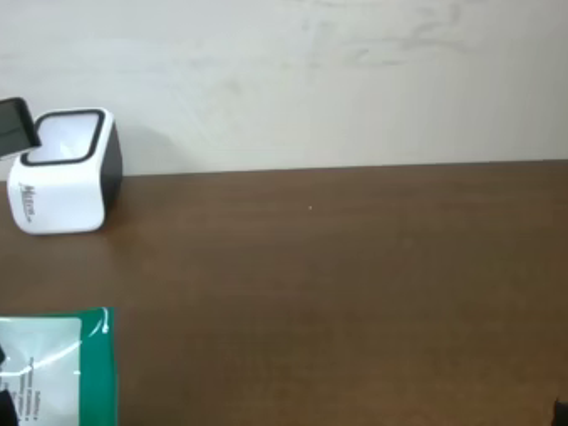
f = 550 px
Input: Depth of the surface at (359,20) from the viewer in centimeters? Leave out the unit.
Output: 55.3
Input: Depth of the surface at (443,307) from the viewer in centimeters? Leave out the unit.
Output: 39.1
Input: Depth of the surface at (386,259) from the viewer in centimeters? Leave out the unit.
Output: 45.3
